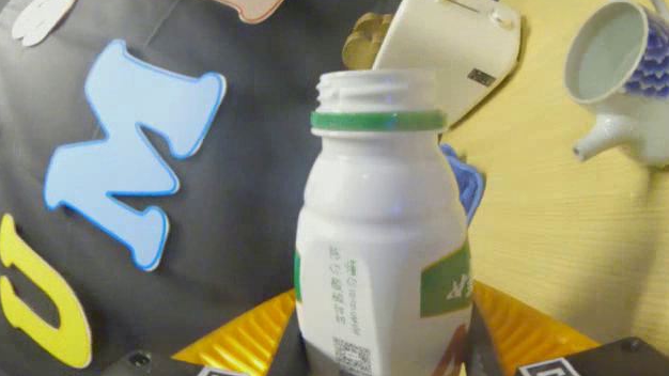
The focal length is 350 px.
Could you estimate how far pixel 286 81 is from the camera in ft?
1.802

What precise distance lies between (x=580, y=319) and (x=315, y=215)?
165 mm

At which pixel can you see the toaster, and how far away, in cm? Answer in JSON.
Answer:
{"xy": [454, 45], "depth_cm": 33.5}

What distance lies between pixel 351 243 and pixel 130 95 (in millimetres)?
622

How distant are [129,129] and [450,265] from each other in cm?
61.5

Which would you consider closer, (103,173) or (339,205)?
(339,205)

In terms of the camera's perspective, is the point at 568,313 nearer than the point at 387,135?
No

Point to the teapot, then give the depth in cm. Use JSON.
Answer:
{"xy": [647, 89], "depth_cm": 9.2}

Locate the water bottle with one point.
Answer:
[380, 215]

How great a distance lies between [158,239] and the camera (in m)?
0.536

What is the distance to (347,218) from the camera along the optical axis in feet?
0.285

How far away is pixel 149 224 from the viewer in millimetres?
535

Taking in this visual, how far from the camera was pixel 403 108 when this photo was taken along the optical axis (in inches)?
3.25

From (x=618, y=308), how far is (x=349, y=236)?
5.94 inches

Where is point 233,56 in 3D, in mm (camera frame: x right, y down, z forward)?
(-184, -255, 543)

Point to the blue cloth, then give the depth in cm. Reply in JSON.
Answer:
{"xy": [468, 186], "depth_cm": 34.4}

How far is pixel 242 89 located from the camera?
545 mm

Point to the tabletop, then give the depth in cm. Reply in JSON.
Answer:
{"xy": [653, 247], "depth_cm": 11.1}

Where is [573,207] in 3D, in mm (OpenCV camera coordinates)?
(157, 21, 188)

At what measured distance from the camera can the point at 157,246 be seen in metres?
0.536

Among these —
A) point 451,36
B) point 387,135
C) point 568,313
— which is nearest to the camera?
point 387,135

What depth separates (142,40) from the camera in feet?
1.748
